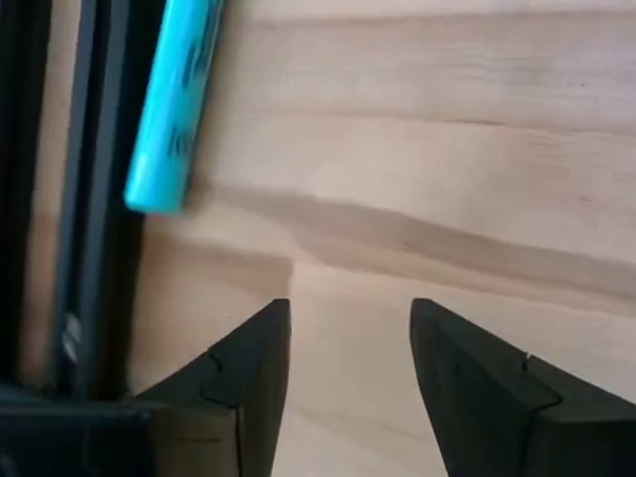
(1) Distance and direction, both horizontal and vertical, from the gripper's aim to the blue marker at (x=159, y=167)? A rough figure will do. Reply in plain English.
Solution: To aim the arm at the blue marker at (x=159, y=167), jog it 5 centimetres left and 3 centimetres up.
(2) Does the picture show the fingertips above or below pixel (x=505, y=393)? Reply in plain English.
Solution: In the picture, the fingertips are above pixel (x=505, y=393).
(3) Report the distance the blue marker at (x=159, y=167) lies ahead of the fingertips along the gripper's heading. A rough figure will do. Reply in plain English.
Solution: The forward distance from the fingertips along the approach axis to the blue marker at (x=159, y=167) is 4 centimetres.
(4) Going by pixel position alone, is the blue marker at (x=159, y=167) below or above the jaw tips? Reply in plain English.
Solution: The blue marker at (x=159, y=167) appears above the jaw tips in the image.
